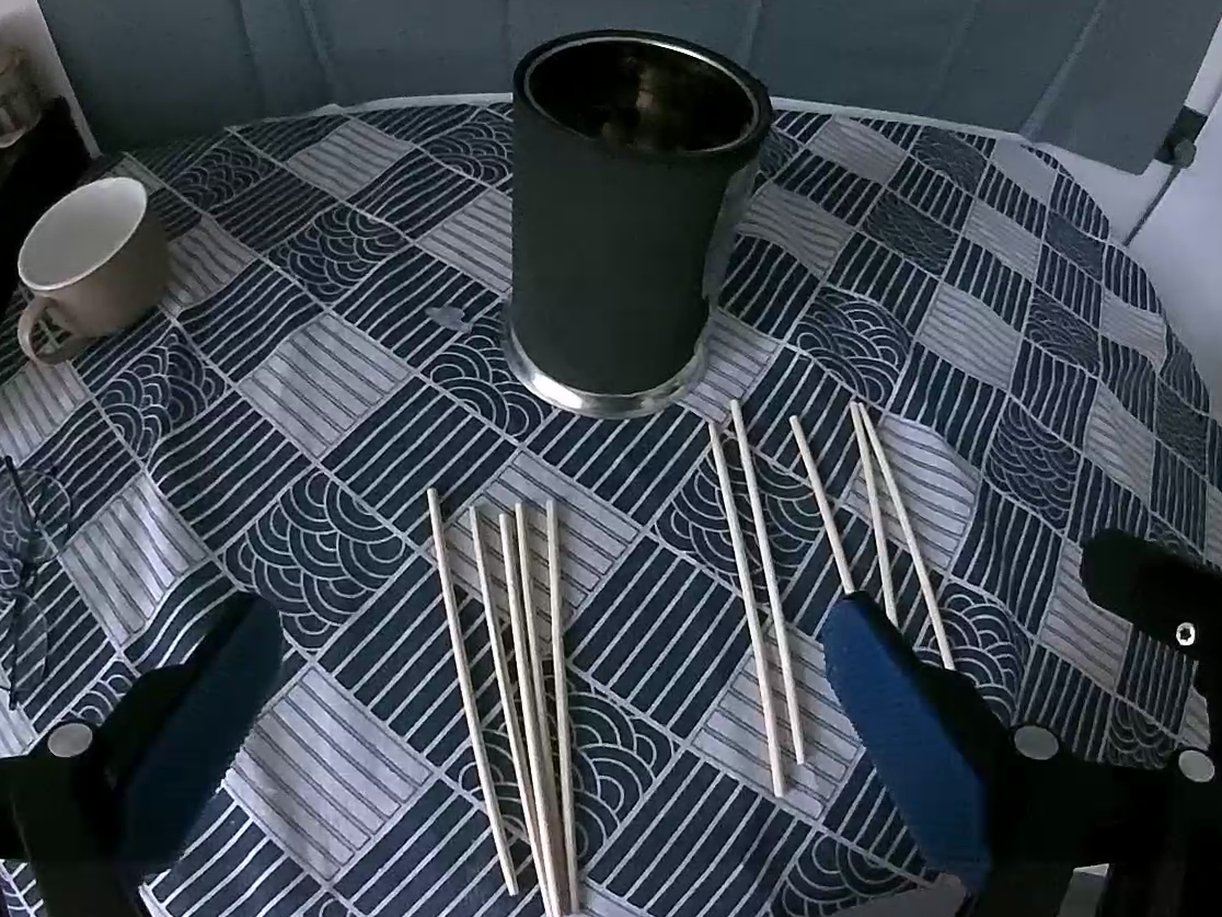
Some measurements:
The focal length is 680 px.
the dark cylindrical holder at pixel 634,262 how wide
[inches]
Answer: Close to 3.9 inches.
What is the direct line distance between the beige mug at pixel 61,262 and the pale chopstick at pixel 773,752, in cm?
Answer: Best guess: 49.4 centimeters.
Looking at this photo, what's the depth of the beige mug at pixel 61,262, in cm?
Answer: 34.8 centimeters, roughly.
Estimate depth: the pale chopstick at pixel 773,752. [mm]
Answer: About 261 millimeters from the camera.
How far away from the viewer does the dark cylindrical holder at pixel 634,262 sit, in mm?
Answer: 273 millimeters.
